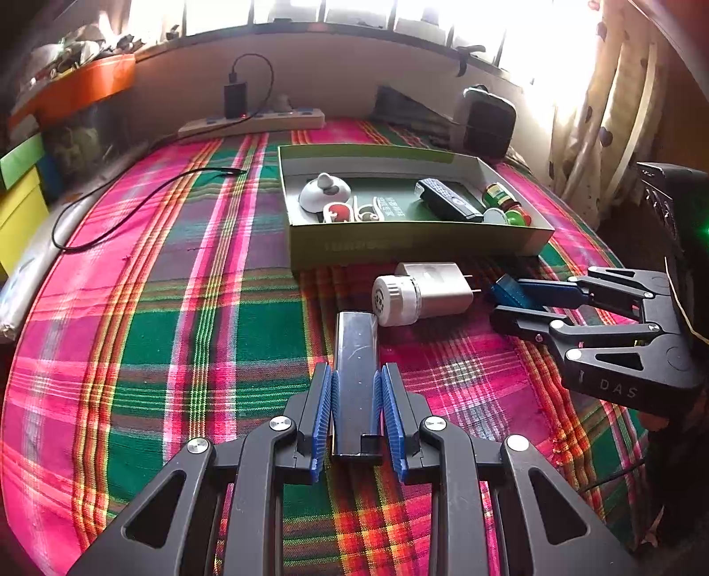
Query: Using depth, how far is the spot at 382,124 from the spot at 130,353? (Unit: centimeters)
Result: 57 centimeters or so.
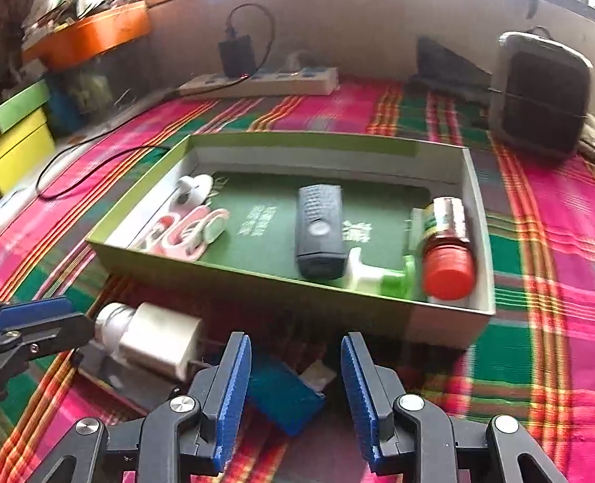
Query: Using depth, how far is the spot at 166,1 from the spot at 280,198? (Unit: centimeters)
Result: 57 centimeters or so.
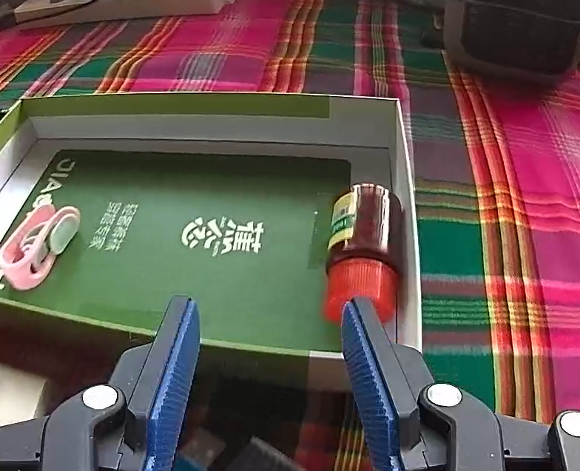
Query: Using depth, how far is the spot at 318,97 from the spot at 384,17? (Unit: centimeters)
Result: 22 centimeters or so.
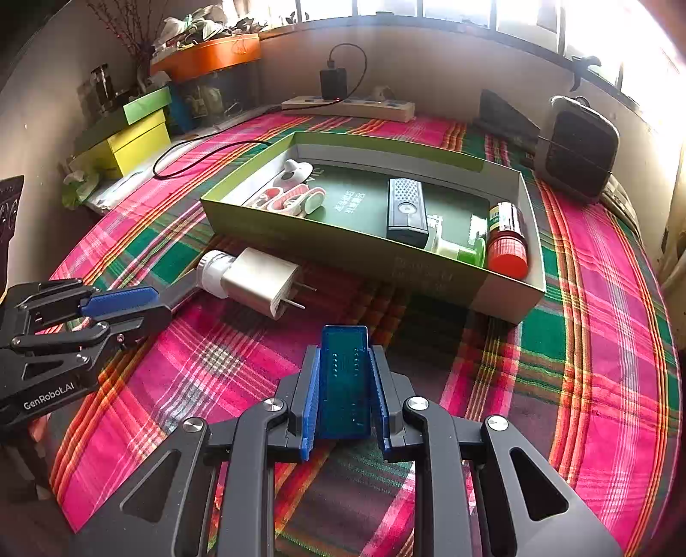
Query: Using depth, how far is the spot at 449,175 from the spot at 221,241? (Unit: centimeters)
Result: 22 centimeters or so.
